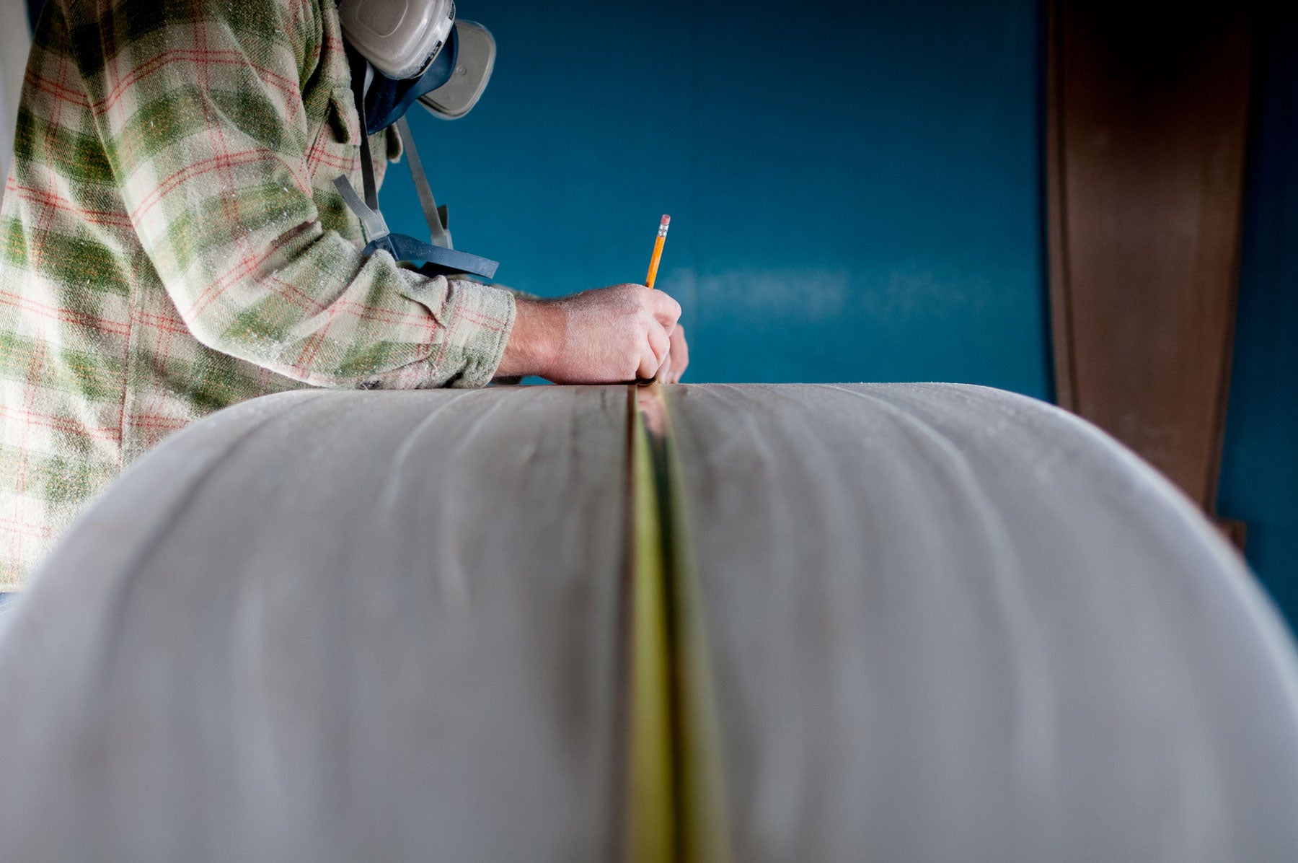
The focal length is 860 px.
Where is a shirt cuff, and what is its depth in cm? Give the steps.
Position in the image: (474, 332)
Edges: (465, 386), (482, 285)
Size in the image = √((482 - 465)² + (386 - 285)²) = 102 px
Physical size ≈ 7.0 cm
Depth = focal length · physical size / size in the image = 860 · 7.0 / 102 = 59.0 cm
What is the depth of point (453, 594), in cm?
24.7
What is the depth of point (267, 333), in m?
0.533
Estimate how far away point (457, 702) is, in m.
0.236
